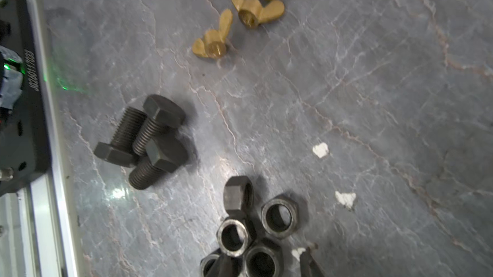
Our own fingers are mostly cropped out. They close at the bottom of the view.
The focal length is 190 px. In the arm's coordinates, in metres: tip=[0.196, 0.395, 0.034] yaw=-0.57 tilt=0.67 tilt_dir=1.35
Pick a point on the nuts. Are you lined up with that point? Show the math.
Nuts: pixel (250, 236)
Spot straight below the gripper: (266, 259)
Error right in the image ≈ -0.010 m
Error up in the image ≈ 0.010 m
Image right, in the arm's axes = (cos(yaw), sin(yaw)) = (cos(-0.57), sin(-0.57)) = (0.842, -0.540)
Image up, in the arm's axes = (-sin(yaw), cos(yaw)) = (0.540, 0.842)
Move = error right · image right + error up · image up = -0.010 · (0.842, -0.540) + 0.010 · (0.540, 0.842) = (-0.003, 0.014) m
New position = tip + move = (0.196, 0.395) + (-0.003, 0.014) = (0.193, 0.409) m
Distance to move = √((-0.003)² + 0.014²) = 0.014 m
Lined up (within 0.02 m)? 0.014 < 0.02, so yes
